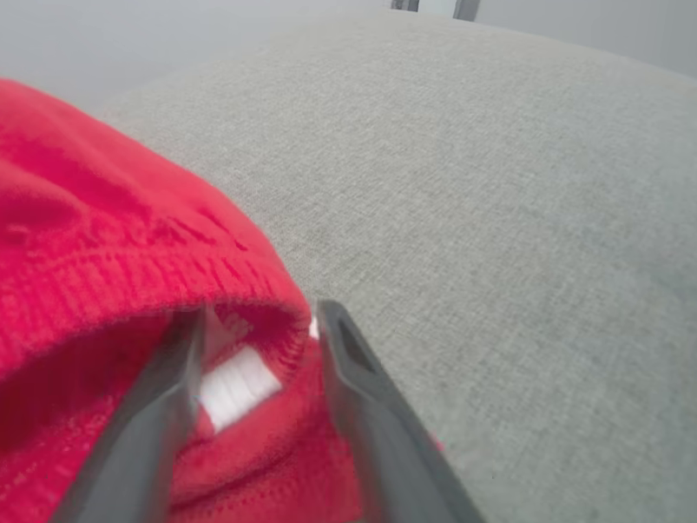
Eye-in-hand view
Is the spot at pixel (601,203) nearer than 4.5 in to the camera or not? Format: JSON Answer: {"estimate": false}
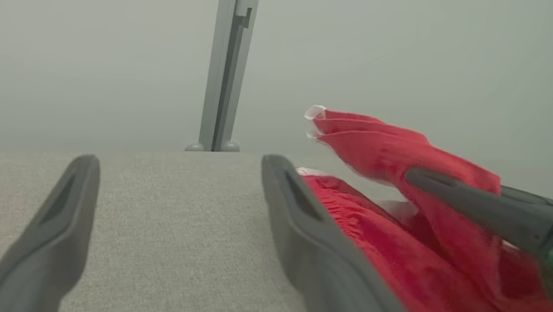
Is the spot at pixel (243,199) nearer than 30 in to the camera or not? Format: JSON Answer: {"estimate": true}
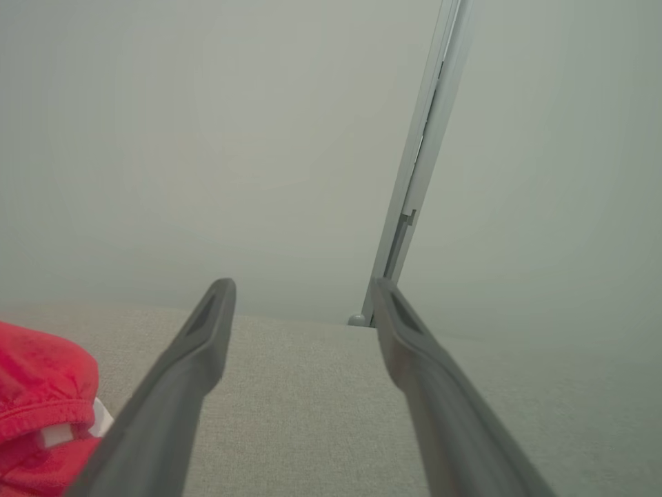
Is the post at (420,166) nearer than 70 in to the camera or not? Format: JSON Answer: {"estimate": true}
